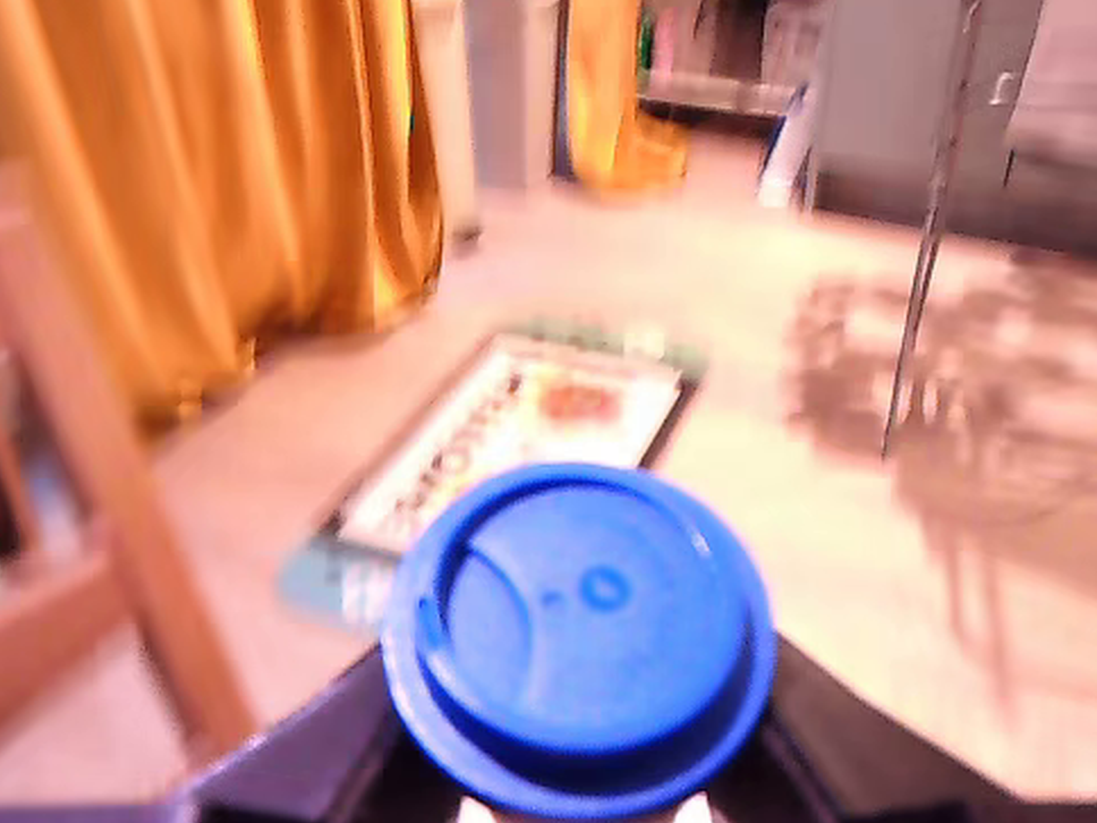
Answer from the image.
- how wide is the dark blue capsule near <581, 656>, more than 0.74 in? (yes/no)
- Yes.
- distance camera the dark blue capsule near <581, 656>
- Approx. 4 in.
